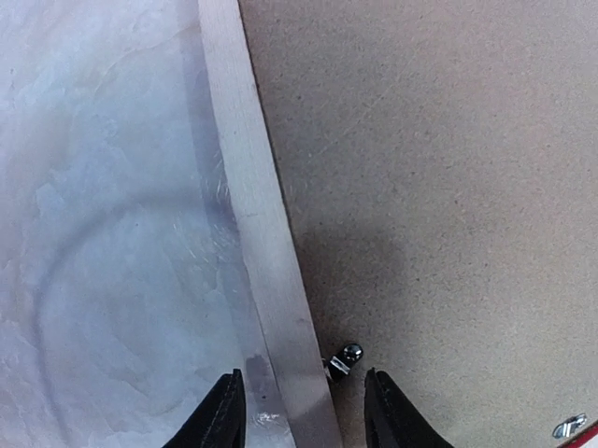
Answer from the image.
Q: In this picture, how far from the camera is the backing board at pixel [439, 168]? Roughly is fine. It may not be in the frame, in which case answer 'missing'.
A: 11 cm
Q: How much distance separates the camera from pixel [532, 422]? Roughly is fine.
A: 10 cm
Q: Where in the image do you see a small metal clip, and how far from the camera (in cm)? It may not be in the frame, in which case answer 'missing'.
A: [344, 359], 11 cm
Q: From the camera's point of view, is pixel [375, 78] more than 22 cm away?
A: no
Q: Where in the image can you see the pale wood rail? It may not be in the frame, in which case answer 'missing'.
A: [266, 243]
